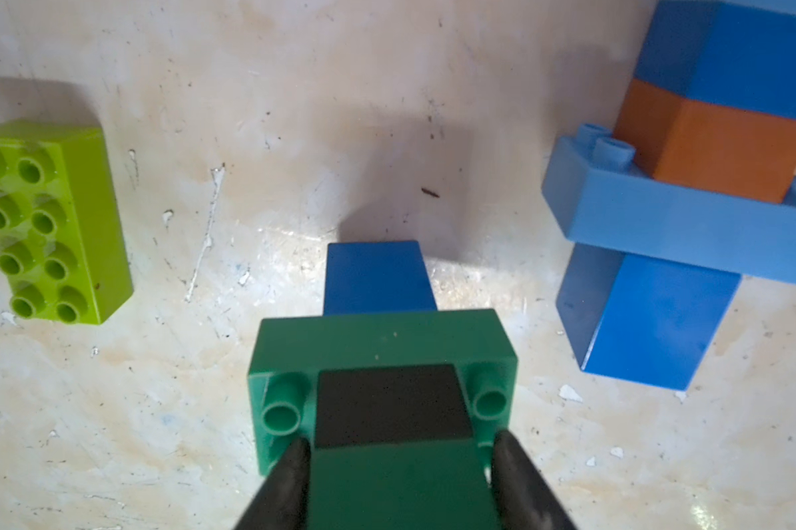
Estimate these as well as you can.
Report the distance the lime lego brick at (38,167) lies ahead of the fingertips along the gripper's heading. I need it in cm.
6.1
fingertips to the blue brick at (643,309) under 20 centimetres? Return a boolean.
True
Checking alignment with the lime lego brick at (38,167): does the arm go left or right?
left
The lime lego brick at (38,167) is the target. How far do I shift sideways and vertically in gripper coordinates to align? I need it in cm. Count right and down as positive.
-10.9, -3.7
